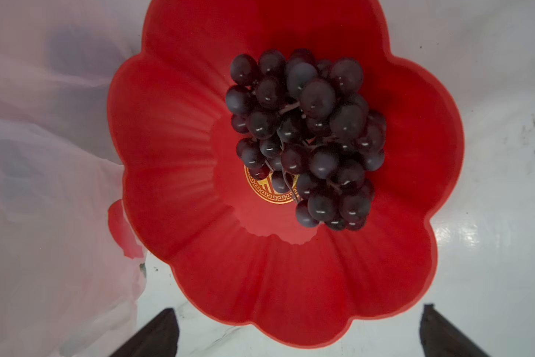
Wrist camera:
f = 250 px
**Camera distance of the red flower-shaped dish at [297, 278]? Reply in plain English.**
It's 22.2 cm away.

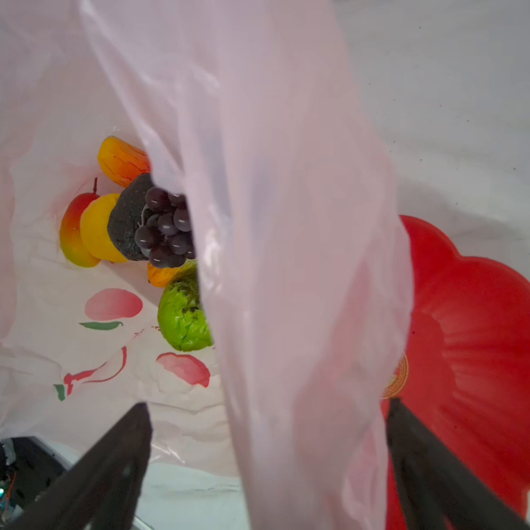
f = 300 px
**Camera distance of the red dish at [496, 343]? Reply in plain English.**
It's 24.0 cm away.

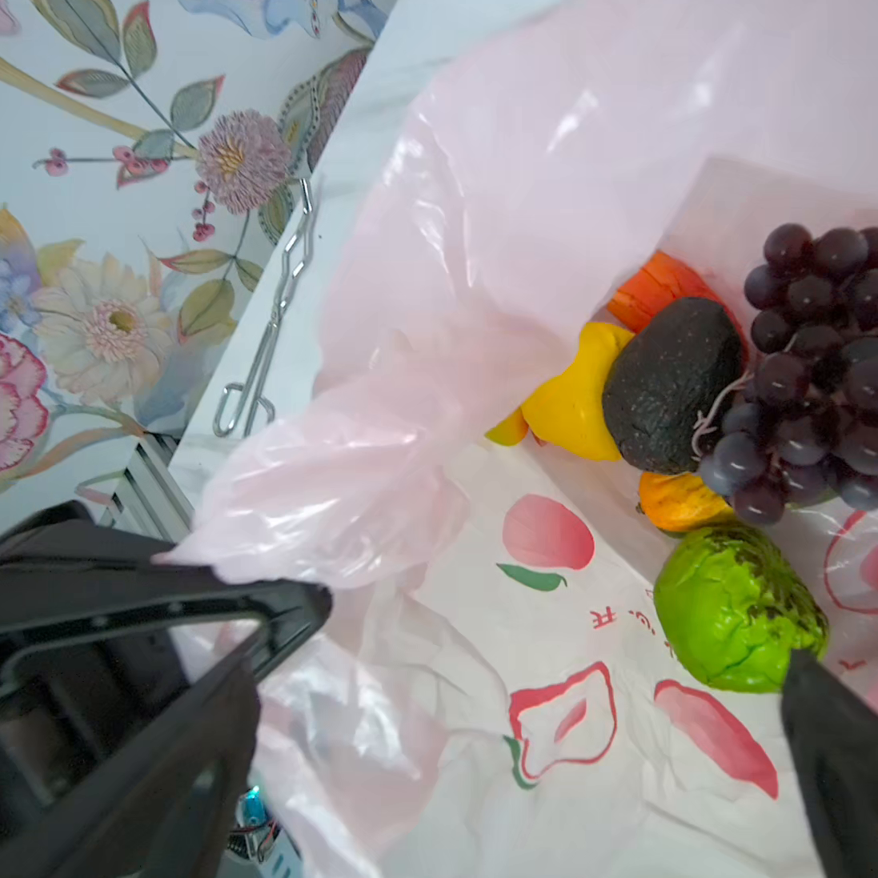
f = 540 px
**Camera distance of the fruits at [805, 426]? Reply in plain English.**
It's 18.7 cm away.

